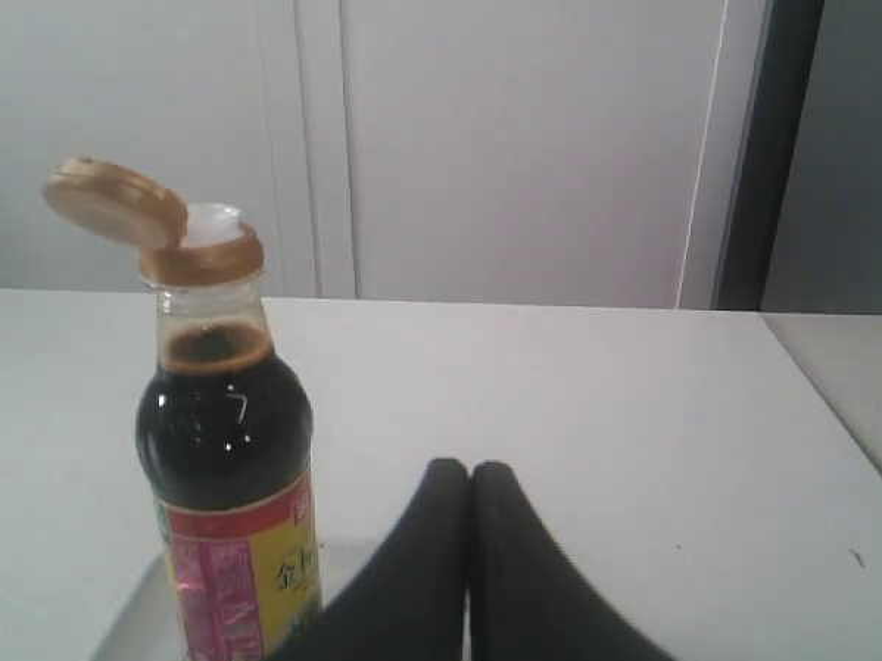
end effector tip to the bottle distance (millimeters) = 165
